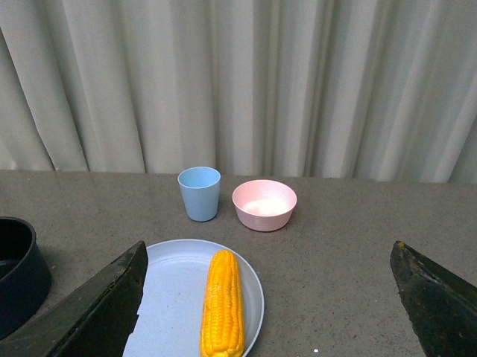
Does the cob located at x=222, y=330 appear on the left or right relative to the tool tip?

left

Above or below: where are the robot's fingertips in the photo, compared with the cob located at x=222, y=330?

above

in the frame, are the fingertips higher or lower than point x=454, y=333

higher

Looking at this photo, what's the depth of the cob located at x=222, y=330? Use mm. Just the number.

309

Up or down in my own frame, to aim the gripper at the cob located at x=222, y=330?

down

